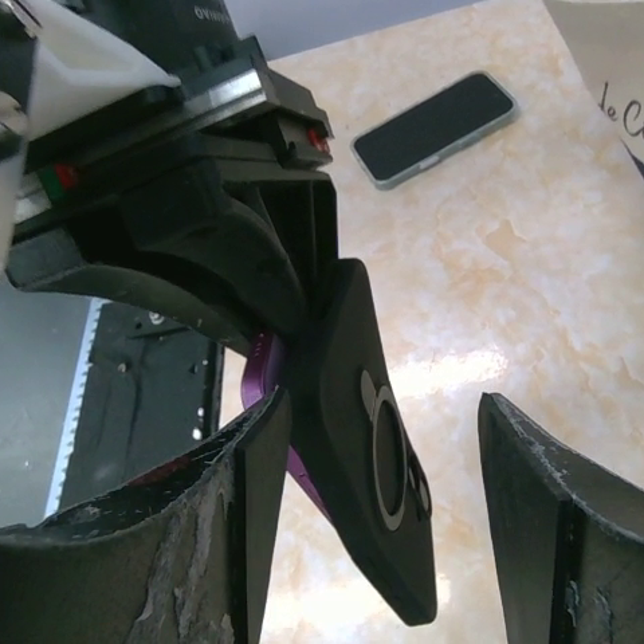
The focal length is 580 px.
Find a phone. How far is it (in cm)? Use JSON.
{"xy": [472, 108], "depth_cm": 54.0}
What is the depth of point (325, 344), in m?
0.173
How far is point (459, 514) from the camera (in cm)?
37.8
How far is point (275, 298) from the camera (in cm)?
16.5
